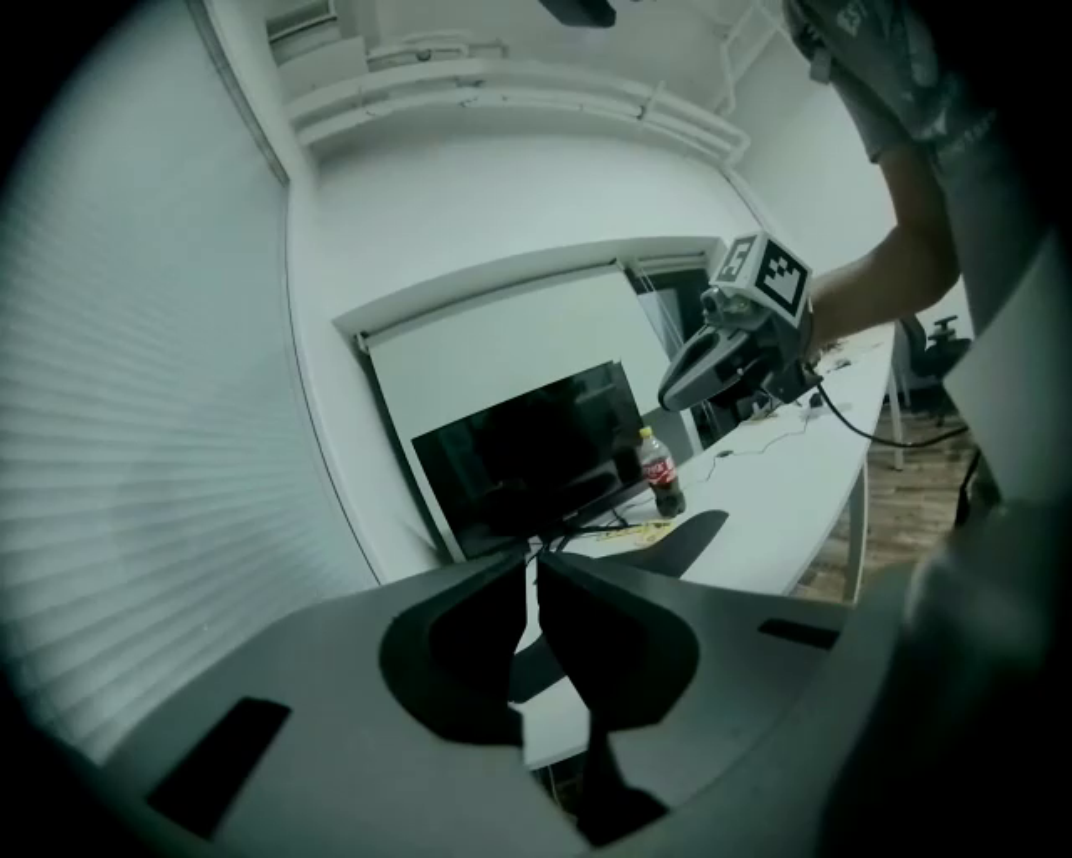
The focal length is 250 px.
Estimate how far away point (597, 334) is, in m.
1.12
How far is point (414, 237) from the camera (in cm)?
82.8
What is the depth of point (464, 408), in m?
0.97
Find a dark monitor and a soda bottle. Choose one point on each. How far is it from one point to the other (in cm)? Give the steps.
Dark monitor: at (545, 456), depth ≈ 67.7 cm
Soda bottle: at (657, 463), depth ≈ 61.9 cm
Offset across the image ≈ 29.2 cm
Depth offset = 67.7 - 61.9 = 5.8 cm
Distance = √(offset across the image² + depth offset²) = √(29.2² + 5.8²) = 29.8 cm
